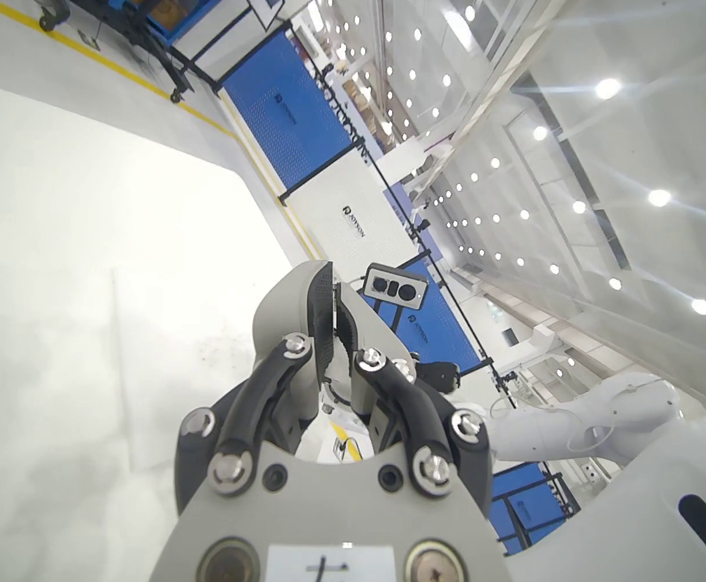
I want to know how far the surface at (481, 3) is from the surface at (584, 67).
approx 1.59 m
Camera distance of the surface at (295, 93)?
It's roughly 2.92 m from the lens.
Please tell me the depth of the surface at (481, 3) as seen from the camera.
3.41 m or so.
Farther one, the surface at (434, 98) or the surface at (584, 67)?
The surface at (434, 98) is the more distant one.
Distance from camera to the surface at (247, 159): does it exceed 7 m?
no
Tell me the distance from the viewpoint to the surface at (608, 79).
Close to 2.92 m.
Report the depth value at the surface at (219, 17).
2.55 m.
